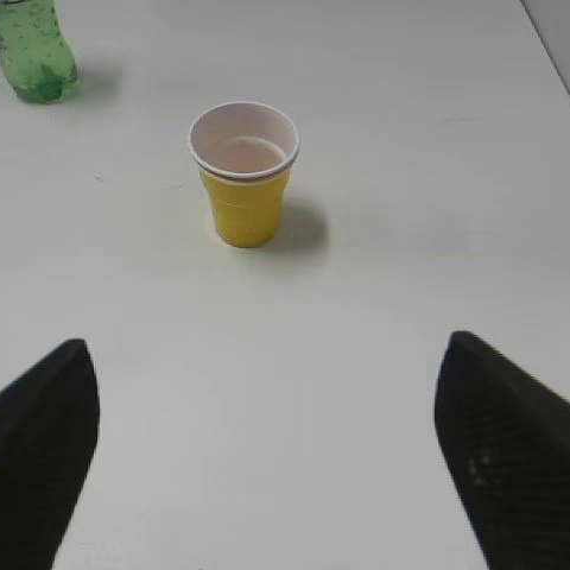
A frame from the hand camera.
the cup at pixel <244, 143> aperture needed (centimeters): 5.9
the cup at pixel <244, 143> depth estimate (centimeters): 40.1
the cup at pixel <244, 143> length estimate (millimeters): 96
